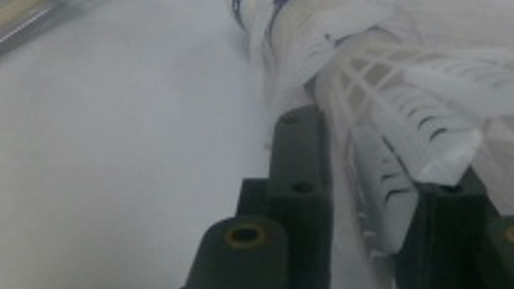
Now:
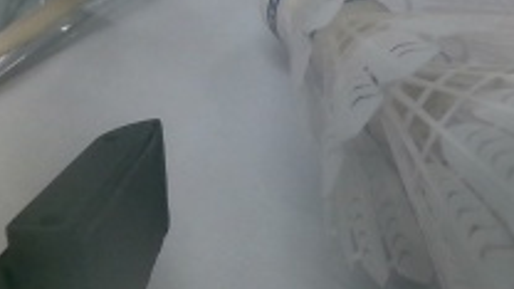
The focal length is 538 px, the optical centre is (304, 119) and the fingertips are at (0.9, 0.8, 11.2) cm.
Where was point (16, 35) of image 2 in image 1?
out of view
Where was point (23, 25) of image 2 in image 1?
out of view
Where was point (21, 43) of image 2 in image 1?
out of view
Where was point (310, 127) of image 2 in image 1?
[263, 105]
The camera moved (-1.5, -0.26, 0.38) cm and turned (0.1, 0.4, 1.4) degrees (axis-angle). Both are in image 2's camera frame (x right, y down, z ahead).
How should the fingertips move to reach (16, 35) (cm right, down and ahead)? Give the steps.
In image 1: out of view, so can't triangulate
Depth by eye ≈ 20.1 cm
Right of the camera = (x - centre x) × depth / focal length = (16 - 304) × 20.1 / 538 = -10.8 cm
Down from the camera = (y - centre y) × depth / focal length = (35 - 119) × 20.1 / 538 = -3.1 cm
Offset = (right, down, depth) - fingertips = (-10.8, -3.1, 20.1) - (0.9, 0.8, 11.2) = (-11.7, -3.9, 8.9) cm
Between the fingers? no
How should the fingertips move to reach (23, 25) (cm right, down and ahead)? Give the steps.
In image 1: out of view, so can't triangulate
Depth by eye ≈ 20.3 cm
Right of the camera = (x - centre x) × depth / focal length = (23 - 304) × 20.3 / 538 = -10.6 cm
Down from the camera = (y - centre y) × depth / focal length = (25 - 119) × 20.3 / 538 = -3.5 cm
Offset = (right, down, depth) - fingertips = (-10.6, -3.5, 20.3) - (0.9, 0.8, 11.2) = (-11.5, -4.3, 9.1) cm
Between the fingers? no
